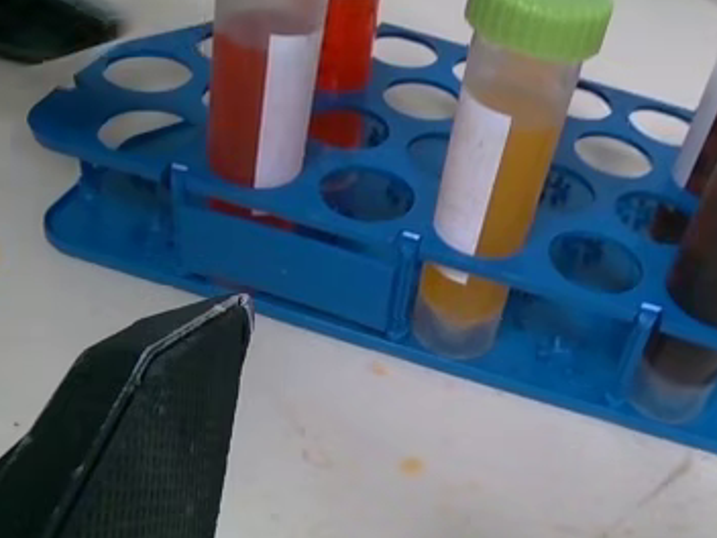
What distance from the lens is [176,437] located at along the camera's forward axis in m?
0.078

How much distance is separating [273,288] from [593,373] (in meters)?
0.105

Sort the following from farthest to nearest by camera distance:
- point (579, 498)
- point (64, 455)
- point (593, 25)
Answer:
point (579, 498)
point (593, 25)
point (64, 455)

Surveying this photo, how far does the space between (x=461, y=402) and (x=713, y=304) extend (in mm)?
82

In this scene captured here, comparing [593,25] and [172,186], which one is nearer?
[593,25]

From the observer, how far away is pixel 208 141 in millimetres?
245

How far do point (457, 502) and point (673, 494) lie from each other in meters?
0.066

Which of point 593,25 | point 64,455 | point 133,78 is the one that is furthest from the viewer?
point 133,78

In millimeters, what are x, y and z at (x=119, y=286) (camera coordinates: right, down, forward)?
(-76, 6, 270)

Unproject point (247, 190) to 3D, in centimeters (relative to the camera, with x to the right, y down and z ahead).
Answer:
(-3.2, -2.3, 24.2)

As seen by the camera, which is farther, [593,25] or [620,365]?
[620,365]

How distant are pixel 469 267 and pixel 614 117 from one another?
0.110 meters

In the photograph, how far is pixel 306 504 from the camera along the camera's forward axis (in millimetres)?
217

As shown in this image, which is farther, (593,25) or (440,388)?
(440,388)

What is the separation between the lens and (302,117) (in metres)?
0.234

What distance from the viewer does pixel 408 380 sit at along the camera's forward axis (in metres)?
0.253

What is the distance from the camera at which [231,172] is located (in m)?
0.242

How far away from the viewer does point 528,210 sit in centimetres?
22.2

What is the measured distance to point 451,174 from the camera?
0.224 meters

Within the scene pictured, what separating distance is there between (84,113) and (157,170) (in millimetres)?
34

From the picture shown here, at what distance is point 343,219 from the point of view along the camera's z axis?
9.35 inches

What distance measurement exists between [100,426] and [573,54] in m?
0.153

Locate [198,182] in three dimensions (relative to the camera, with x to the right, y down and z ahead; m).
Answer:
(-0.046, -0.025, 0.244)
